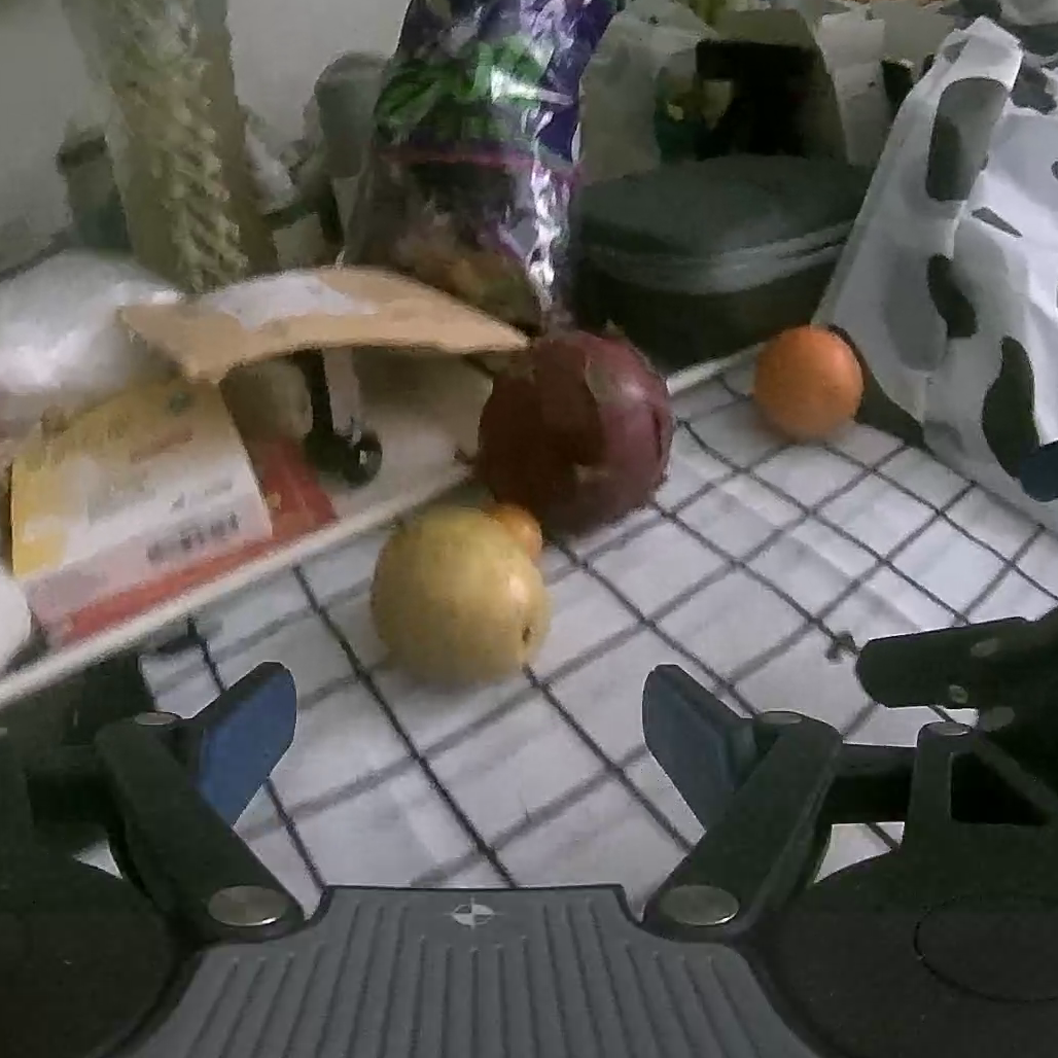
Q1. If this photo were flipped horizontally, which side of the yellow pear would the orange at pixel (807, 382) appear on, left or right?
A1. left

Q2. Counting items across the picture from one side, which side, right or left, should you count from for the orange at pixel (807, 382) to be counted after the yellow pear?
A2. left

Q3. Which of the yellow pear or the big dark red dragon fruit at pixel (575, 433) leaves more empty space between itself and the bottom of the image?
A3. the big dark red dragon fruit

